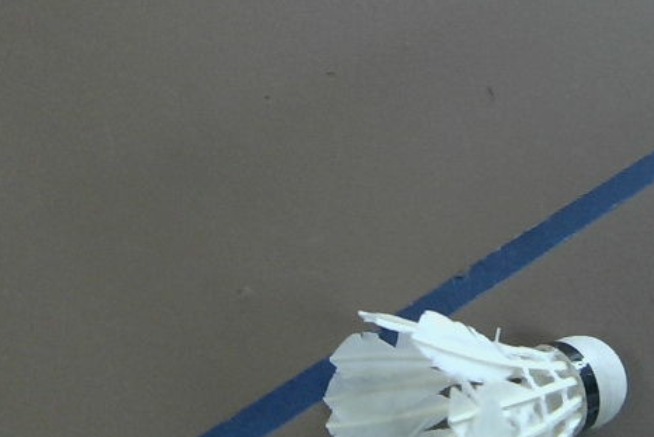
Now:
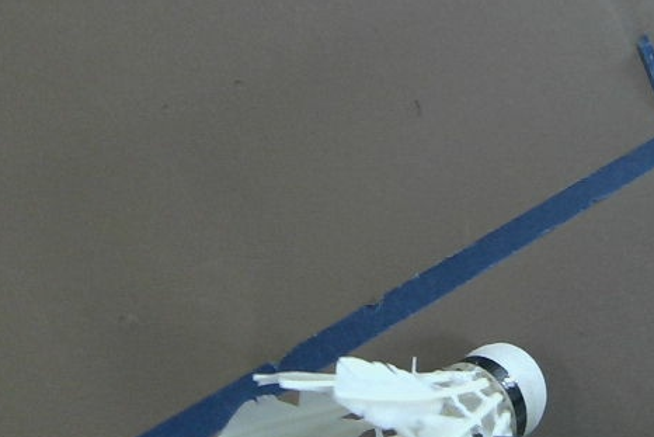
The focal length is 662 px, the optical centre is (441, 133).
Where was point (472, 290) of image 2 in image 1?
[550, 261]
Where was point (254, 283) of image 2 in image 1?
[354, 256]
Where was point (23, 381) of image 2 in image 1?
[157, 347]
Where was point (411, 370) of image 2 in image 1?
[494, 339]
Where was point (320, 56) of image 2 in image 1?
[402, 48]
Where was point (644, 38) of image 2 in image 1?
out of view
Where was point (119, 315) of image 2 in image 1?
[238, 287]
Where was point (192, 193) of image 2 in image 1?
[296, 175]
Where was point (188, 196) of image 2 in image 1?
[292, 178]
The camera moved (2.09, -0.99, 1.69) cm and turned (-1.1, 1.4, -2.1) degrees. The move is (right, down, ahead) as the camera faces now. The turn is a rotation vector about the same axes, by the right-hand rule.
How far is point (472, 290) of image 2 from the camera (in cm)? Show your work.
Same point in image 1: (550, 261)
Lens distortion: small
Without the rotation = (550, 261) rotated by (1.1, -1.4, 2.1) degrees = (529, 251)
Disparity in x = 529 - 472 = 57 px
Pixels from centre = 529 - 441 = 88 px
Depth = (focal length * move right - pixels from centre * move ahead) / disparity = (662 * 2.09 - 88 * 1.69) / 57 = (1383.58 - 148.72) / 57 = 1234.86 / 57 = 21.7 cm
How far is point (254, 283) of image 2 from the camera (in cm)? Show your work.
Same point in image 1: (354, 256)
Lens distortion: small
Without the rotation = (354, 256) rotated by (1.1, -1.4, 2.1) degrees = (334, 240)
Disparity in x = 334 - 254 = 80 px
Pixels from centre = 334 - 441 = -107 px
Depth = (focal length * move right - pixels from centre * move ahead) / disparity = (662 * 2.09 - (-107) * 1.69) / 80 = (1383.58 - (-180.83)) / 80 = 1564.41 / 80 = 19.6 cm
